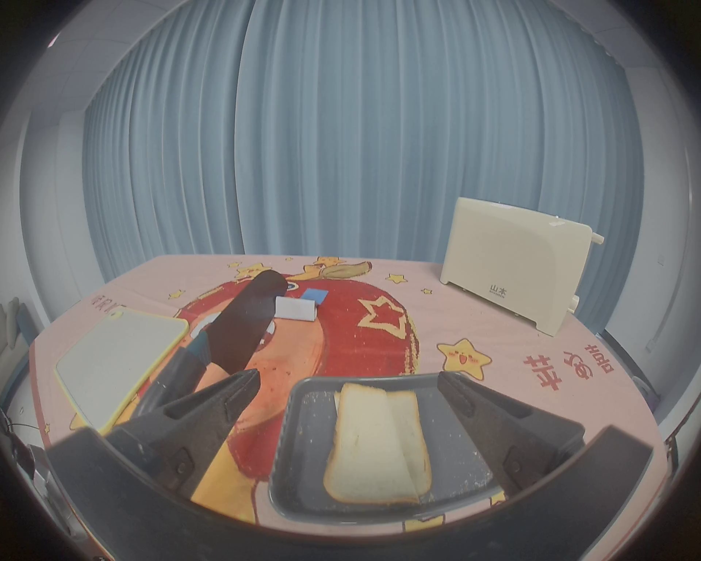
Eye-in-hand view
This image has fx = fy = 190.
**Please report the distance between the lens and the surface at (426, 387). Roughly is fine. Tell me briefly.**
15 cm from the camera.

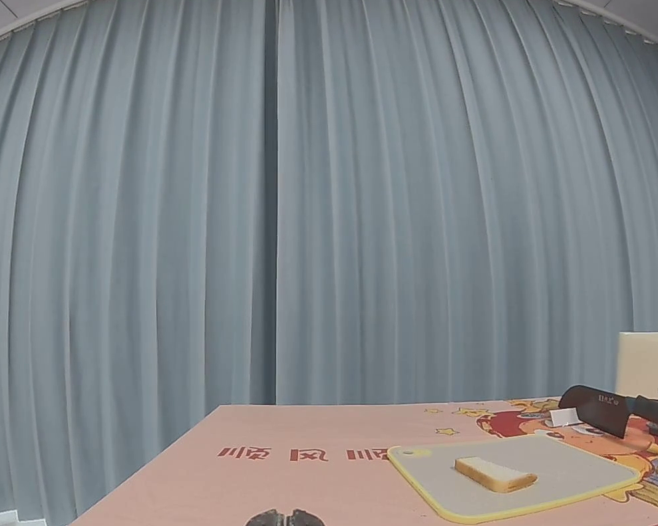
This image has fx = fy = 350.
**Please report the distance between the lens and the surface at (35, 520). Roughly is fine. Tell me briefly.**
91 cm from the camera.

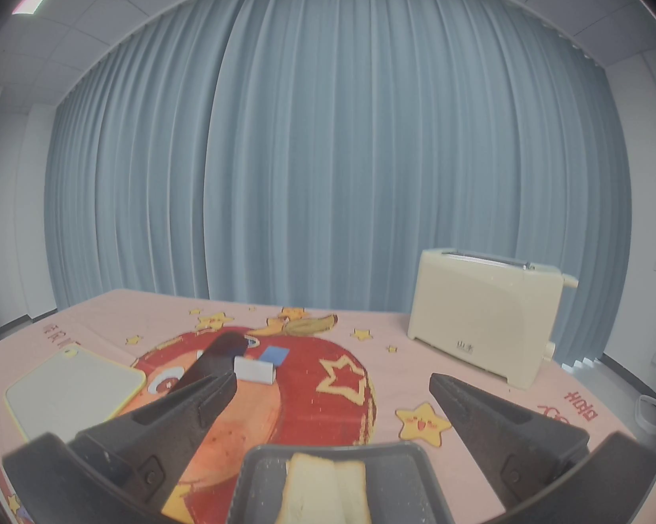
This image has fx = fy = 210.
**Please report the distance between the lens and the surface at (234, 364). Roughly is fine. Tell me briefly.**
24 cm from the camera.

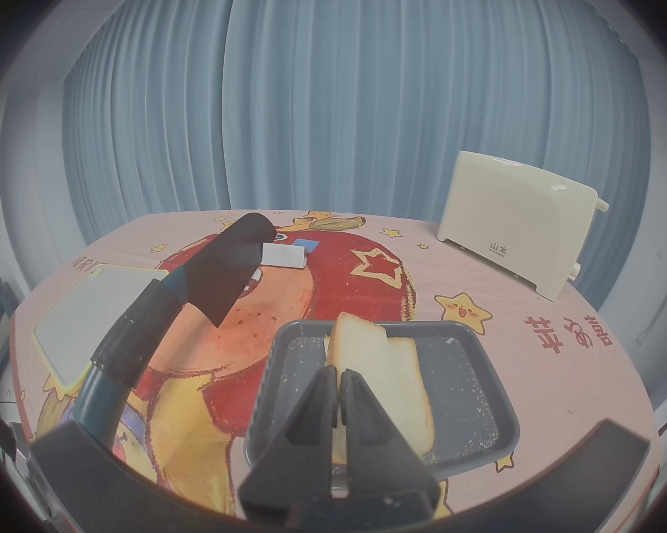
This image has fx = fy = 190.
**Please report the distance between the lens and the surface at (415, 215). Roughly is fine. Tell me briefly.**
87 cm from the camera.

